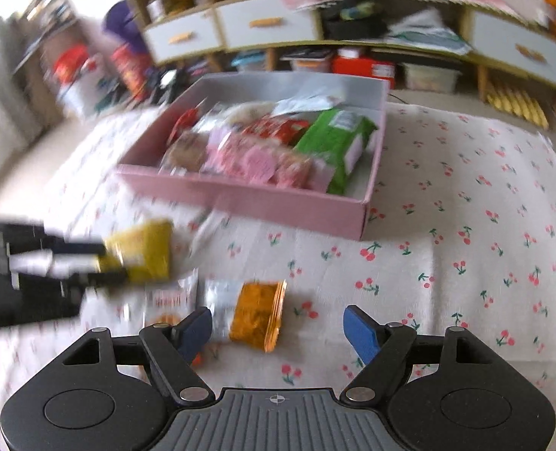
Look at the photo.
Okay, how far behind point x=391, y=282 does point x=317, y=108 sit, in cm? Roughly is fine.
Roughly 7 centimetres.

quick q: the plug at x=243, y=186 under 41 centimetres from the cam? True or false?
Plug not found.

